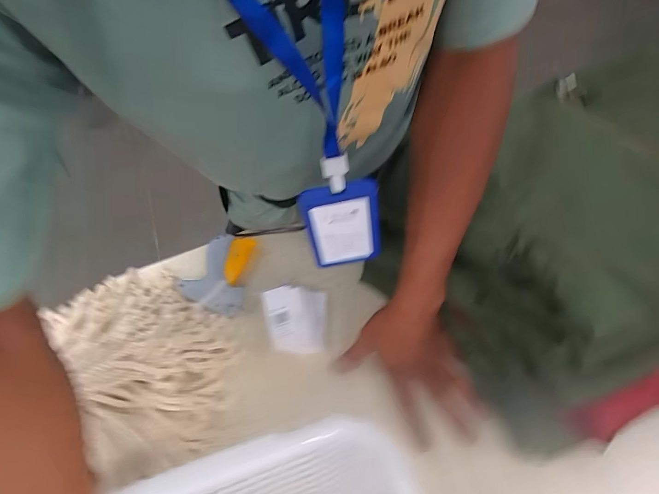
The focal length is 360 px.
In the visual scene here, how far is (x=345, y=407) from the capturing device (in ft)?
1.413

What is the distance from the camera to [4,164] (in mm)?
187

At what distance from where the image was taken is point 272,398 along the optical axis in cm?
43.8

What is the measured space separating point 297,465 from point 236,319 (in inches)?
8.46

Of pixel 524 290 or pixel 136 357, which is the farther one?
pixel 136 357

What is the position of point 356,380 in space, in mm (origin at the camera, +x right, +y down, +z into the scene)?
(33, 164, 441)

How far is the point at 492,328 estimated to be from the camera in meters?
0.358

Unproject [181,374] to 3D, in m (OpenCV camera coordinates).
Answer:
(-0.176, 0.152, 0.429)

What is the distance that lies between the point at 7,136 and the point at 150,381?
0.313 meters

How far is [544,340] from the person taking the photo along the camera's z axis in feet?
1.056

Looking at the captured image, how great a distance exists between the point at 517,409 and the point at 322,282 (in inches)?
10.51

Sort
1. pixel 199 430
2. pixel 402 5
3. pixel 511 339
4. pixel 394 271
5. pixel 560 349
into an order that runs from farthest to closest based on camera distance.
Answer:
1. pixel 394 271
2. pixel 199 430
3. pixel 511 339
4. pixel 560 349
5. pixel 402 5

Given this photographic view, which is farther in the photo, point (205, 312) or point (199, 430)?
point (205, 312)

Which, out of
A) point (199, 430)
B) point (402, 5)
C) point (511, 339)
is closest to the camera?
point (402, 5)

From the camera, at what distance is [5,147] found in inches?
7.28

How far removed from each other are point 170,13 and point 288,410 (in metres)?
0.404

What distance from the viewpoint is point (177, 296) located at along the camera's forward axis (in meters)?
0.508

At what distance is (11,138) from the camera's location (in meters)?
0.185

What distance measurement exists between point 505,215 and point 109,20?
36.3 cm

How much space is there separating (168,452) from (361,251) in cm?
29.8

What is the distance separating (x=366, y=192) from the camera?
31.6 cm

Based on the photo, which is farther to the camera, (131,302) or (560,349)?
(131,302)

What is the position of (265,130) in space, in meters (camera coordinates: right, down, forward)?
(-0.052, -0.095, 0.295)
